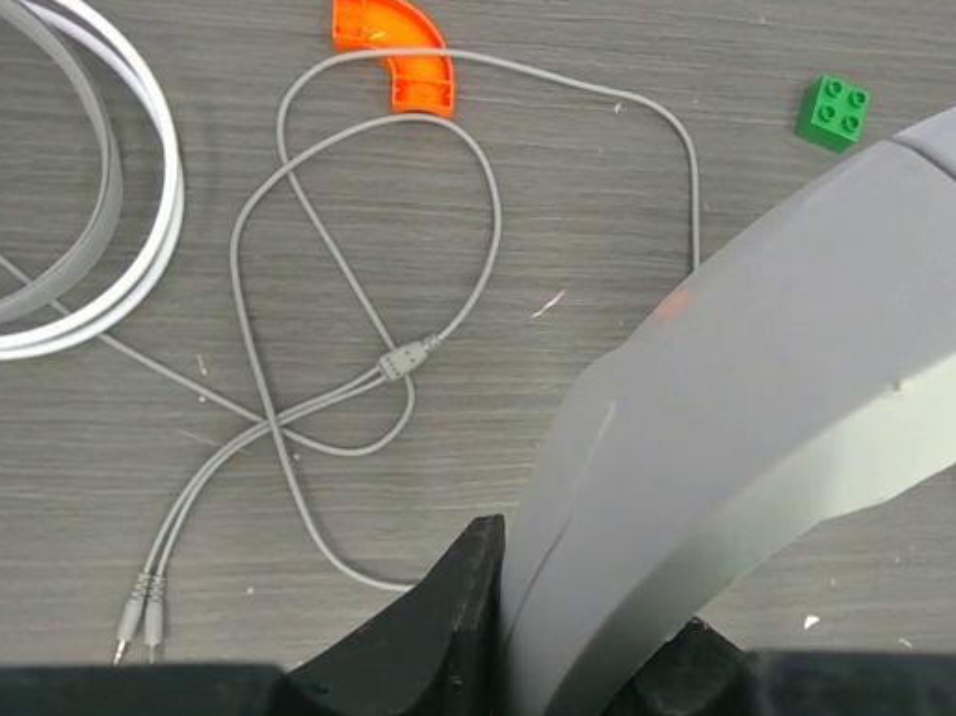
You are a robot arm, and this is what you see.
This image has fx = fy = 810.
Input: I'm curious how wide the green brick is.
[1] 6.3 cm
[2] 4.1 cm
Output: [2]
